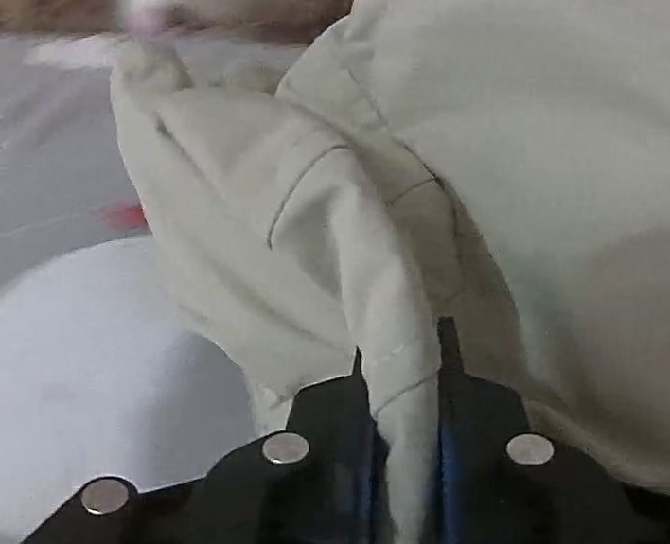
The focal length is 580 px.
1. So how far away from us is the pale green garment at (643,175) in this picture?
Roughly 12.0 centimetres
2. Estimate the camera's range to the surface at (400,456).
Roughly 8.6 centimetres
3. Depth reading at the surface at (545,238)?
Roughly 13.0 centimetres
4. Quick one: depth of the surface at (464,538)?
Roughly 6.7 centimetres
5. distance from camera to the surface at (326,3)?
Roughly 37.7 centimetres
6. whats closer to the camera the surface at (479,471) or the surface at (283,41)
The surface at (479,471)
